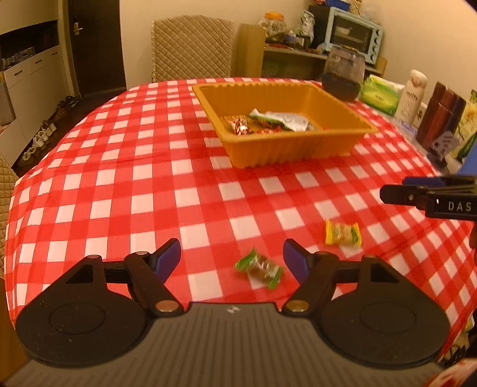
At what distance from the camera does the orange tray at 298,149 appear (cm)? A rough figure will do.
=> 30 cm
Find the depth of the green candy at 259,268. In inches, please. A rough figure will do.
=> 7 in
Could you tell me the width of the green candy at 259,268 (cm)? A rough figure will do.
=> 2 cm
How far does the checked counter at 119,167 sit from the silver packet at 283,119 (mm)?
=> 277 mm
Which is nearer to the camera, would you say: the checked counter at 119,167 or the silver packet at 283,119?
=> the checked counter
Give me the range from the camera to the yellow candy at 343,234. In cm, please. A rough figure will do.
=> 22 cm
